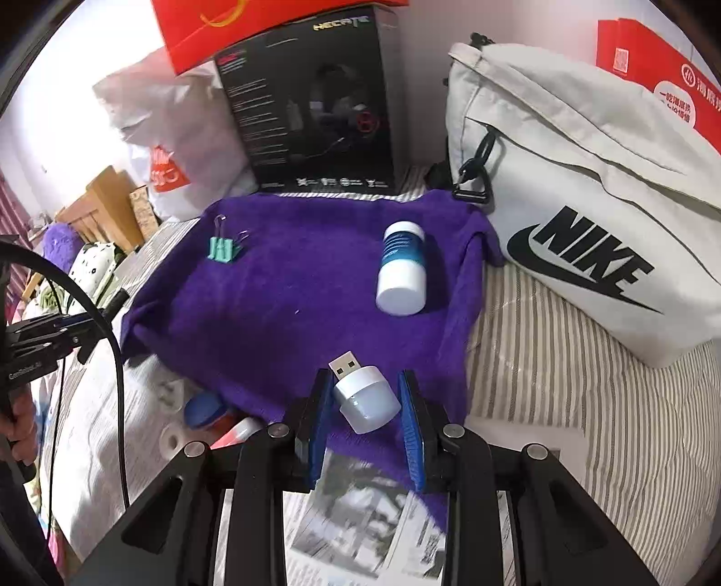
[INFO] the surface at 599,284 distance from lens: 152 millimetres
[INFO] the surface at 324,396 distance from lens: 97 millimetres
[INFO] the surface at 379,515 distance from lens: 132 millimetres
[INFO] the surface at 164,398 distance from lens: 174 millimetres
